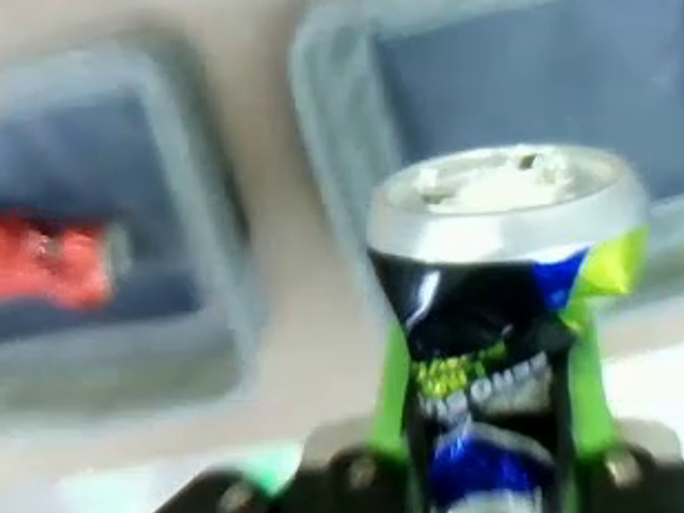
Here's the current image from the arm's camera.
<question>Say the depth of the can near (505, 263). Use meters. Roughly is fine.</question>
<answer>0.12 meters.</answer>
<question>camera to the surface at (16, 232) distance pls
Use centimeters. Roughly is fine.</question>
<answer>49 centimeters.</answer>
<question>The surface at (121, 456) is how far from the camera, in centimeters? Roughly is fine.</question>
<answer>60 centimeters.</answer>
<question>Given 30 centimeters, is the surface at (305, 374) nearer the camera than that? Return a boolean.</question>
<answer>False</answer>
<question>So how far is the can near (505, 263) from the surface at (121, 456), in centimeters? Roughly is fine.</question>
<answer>55 centimeters.</answer>
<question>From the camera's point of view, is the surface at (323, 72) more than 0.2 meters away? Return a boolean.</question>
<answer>True</answer>
